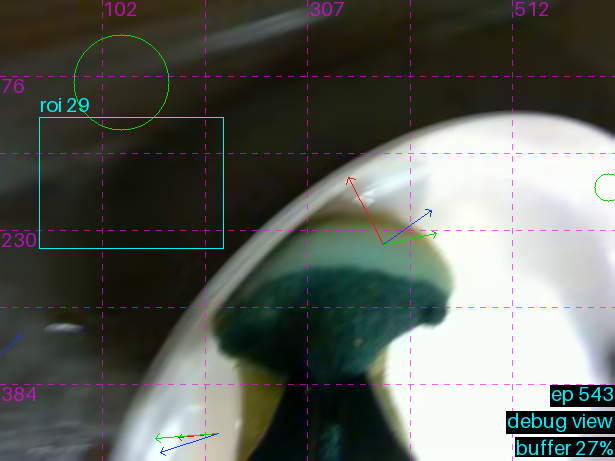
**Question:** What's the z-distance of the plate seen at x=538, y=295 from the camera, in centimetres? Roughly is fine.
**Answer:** 14 cm

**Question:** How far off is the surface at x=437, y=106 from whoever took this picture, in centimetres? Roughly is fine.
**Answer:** 11 cm

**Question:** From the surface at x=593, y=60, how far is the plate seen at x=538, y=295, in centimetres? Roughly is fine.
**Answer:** 8 cm

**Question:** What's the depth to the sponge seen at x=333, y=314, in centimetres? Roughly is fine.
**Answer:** 9 cm

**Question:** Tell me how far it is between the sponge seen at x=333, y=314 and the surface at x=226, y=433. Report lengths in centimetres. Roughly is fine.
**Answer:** 5 cm

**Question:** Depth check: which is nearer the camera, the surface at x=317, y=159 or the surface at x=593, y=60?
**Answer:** the surface at x=317, y=159

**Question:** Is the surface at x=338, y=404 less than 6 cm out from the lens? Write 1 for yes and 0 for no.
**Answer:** 0

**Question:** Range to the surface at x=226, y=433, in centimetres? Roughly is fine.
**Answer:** 11 cm

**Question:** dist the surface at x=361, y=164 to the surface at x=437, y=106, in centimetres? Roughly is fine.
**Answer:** 3 cm

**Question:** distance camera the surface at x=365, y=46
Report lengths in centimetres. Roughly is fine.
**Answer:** 10 cm

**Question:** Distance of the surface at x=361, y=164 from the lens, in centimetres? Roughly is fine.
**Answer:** 10 cm

